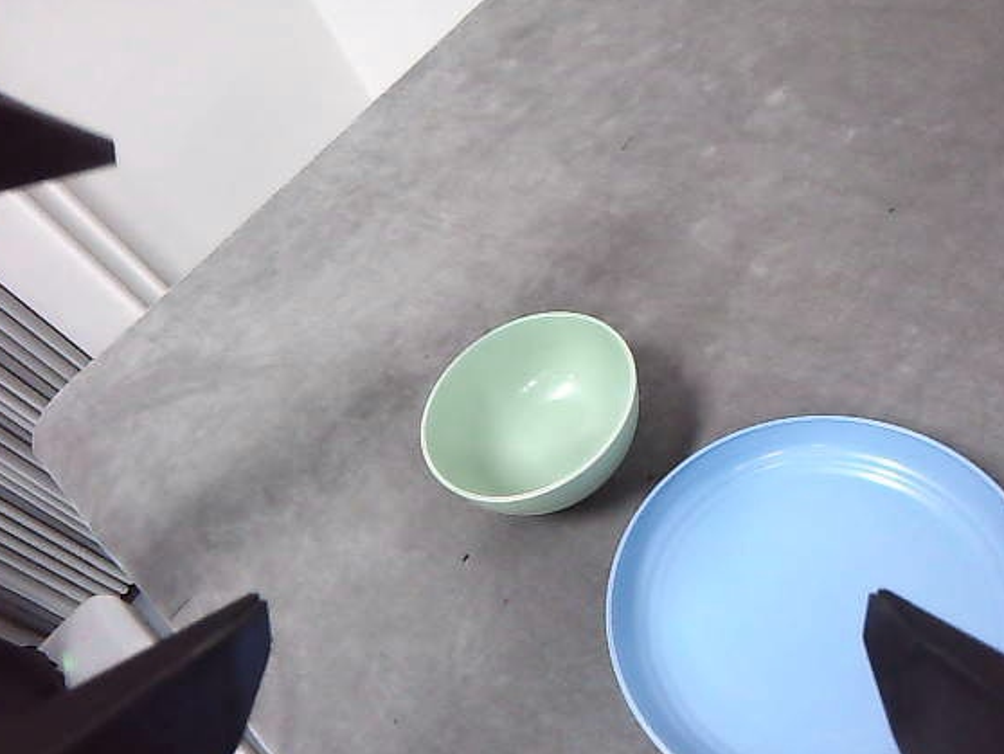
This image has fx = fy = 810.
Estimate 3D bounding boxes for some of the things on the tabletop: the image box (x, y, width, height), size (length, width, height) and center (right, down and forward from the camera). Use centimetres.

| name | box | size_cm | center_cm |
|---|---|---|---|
| light green bowl | [421, 311, 218, 204] | [14.5, 13.3, 5.4] | [2.5, 2.5, 49.1] |

